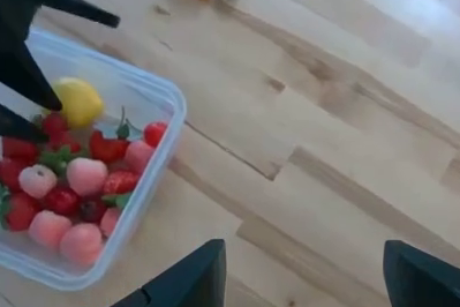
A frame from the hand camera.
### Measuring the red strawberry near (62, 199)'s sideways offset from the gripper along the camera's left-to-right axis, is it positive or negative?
negative

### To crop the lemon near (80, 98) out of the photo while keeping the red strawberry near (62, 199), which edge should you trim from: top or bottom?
top

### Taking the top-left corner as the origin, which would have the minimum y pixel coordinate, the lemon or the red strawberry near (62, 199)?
the lemon

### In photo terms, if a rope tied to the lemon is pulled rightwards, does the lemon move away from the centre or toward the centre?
toward the centre

